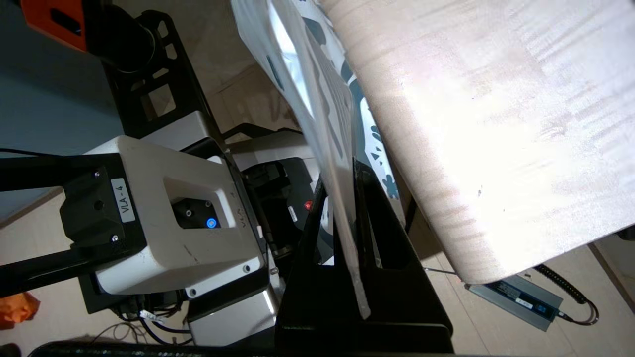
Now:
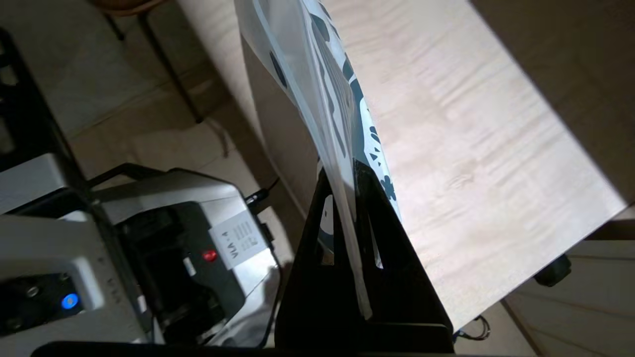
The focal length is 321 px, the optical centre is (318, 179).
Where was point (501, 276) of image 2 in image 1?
[584, 225]
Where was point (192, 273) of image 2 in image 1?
[295, 220]
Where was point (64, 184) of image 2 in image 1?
[208, 135]
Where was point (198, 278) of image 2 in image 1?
[300, 224]
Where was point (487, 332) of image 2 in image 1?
[595, 319]
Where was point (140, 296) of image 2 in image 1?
[258, 226]
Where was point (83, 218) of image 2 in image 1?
[220, 161]
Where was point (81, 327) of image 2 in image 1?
[223, 237]
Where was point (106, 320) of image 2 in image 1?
[237, 237]
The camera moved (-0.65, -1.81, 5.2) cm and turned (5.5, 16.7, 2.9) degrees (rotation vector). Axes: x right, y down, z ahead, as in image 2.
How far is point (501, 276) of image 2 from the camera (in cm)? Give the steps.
Match in image 1: (584, 225)
Lens distortion: small
With the camera's turn undone = (584, 225) rotated by (-5.5, -16.7, -2.9) degrees = (459, 237)
Parallax in x = 459 - 501 = -42 px
Pixels from centre = 459 - 318 = 141 px
Depth = (focal length * move right - pixels from centre * move ahead) / parallax = (321 * (-0.65) - 141 * 5.2) / (-42) = (-208.65 - 733.2) / (-42) = -941.85 / (-42) = 22.4 cm
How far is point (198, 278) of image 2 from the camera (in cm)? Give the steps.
Match in image 1: (300, 224)
Lens distortion: small
With the camera's turn undone = (300, 224) rotated by (-5.5, -16.7, -2.9) degrees = (204, 263)
Parallax in y = 263 - 278 = -15 px
Pixels from centre = 263 - 179 = 84 px
Depth = (focal length * move down - pixels from centre * move ahead) / parallax = (321 * (-1.81) - 84 * 5.2) / (-15) = (-581.01 - 436.8) / (-15) = -1017.81 / (-15) = 67.9 cm
